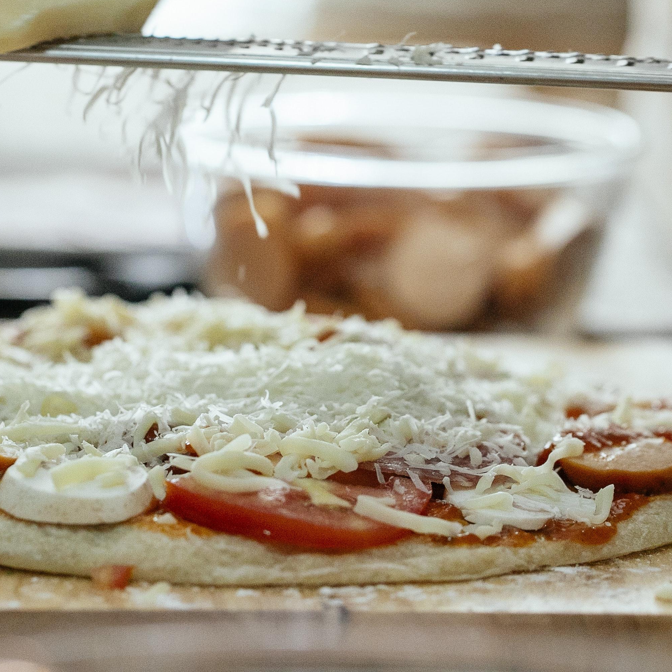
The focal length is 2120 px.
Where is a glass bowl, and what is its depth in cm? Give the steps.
Position in the image: (411, 204)
Edges: (192, 207), (617, 197)
Apparent span = √((617 - 192)² + (207 - 197)²) = 425 px
Physical span ≈ 16.3 cm
Distance = focal length · physical span / apparent span = 2120 · 16.3 / 425 = 81.3 cm
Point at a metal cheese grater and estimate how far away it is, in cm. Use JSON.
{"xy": [382, 62], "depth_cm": 55.4}
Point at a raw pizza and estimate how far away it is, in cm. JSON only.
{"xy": [217, 453], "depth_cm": 53.9}
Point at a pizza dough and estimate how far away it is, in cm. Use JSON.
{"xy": [181, 537], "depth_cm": 53.1}
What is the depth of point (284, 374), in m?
0.591
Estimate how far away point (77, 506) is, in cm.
53.0
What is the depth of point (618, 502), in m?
0.565
